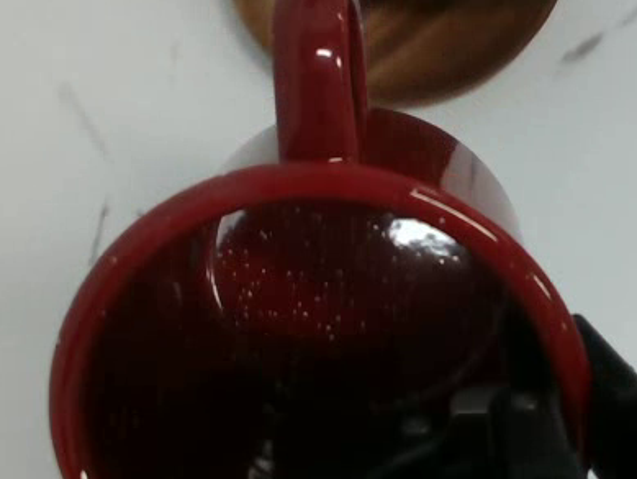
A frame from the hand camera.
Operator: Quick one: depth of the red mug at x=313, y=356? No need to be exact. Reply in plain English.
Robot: It's 23 centimetres away.
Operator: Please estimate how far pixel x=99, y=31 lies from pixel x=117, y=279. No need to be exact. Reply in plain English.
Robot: Best guess: 30 centimetres.
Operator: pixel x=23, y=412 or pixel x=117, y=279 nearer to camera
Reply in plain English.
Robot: pixel x=117, y=279
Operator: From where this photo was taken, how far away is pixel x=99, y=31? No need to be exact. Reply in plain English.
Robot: Estimated at 44 centimetres.
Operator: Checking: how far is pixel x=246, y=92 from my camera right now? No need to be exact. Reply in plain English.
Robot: I'd say 43 centimetres.
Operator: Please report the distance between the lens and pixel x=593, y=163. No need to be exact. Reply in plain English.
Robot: Around 41 centimetres.
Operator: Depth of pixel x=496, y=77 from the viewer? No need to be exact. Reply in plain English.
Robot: Maybe 42 centimetres.
